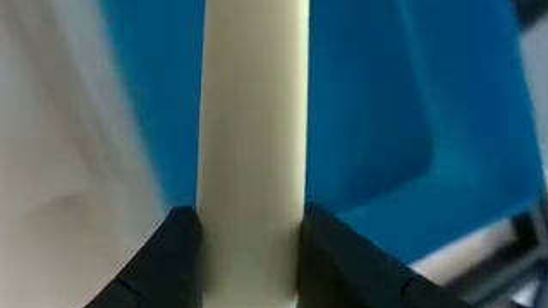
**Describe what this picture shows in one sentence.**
A blurry close-up shows a long, smooth cream-coloured object held between two black gripper fingers, with a blue tray-like container and a pale surface behind it.

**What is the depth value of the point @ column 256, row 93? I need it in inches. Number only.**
3.7

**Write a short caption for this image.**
Cream-coloured object in a black gripper

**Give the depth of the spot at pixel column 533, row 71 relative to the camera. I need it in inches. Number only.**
61.0

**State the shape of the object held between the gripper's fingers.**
It is long and straight, like a bar or a rod.

